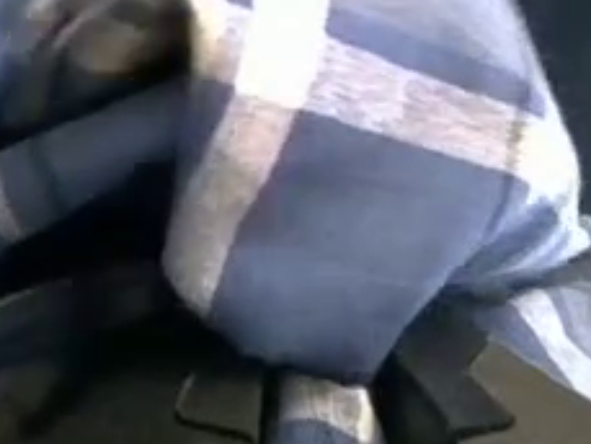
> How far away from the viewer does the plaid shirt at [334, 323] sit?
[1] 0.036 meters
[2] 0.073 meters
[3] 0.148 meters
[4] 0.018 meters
2
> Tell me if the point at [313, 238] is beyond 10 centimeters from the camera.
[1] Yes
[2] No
2
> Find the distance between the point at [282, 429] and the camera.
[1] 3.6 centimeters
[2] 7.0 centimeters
2
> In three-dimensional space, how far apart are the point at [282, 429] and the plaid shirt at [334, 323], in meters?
0.010 meters
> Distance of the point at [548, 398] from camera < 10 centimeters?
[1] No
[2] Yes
2
